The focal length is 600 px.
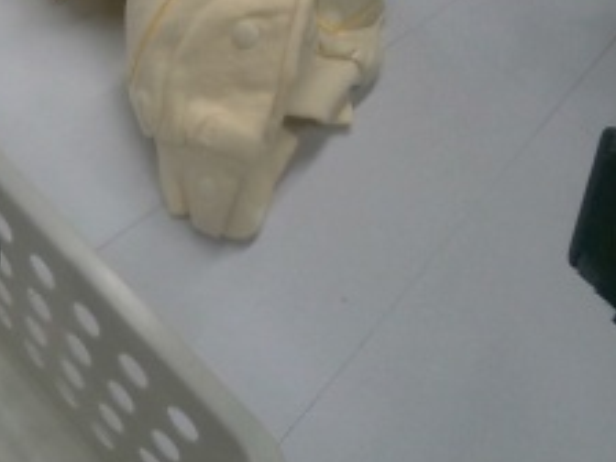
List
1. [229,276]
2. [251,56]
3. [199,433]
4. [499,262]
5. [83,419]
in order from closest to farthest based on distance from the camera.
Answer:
[199,433]
[83,419]
[251,56]
[229,276]
[499,262]

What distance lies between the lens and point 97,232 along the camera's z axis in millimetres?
215

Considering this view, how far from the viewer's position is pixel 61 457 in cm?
16.9

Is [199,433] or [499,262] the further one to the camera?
[499,262]

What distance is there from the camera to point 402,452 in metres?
0.21

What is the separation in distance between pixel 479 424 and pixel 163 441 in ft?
0.45

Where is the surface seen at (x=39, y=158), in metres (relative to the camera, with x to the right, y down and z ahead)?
(-0.105, -0.028, 0.222)

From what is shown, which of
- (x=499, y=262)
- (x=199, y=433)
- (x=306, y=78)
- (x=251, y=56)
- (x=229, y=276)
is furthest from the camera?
(x=499, y=262)

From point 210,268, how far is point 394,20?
21.1 cm

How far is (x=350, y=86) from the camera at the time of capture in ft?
0.91

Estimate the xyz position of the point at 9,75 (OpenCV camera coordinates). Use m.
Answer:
(-0.127, -0.066, 0.238)

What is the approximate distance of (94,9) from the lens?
277 millimetres

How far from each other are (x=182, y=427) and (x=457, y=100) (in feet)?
0.86

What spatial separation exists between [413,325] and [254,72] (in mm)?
116

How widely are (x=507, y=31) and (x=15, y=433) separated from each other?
36.2 cm

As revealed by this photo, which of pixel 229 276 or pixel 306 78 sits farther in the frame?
pixel 306 78

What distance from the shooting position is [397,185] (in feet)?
0.93

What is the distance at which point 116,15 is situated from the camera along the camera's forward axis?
280 mm

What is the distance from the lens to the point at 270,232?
9.51 inches

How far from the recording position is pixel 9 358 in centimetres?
17.6

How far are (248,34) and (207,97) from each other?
0.086ft

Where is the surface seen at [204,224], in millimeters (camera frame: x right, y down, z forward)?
(-39, -3, 221)

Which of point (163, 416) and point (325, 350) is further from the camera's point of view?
point (325, 350)
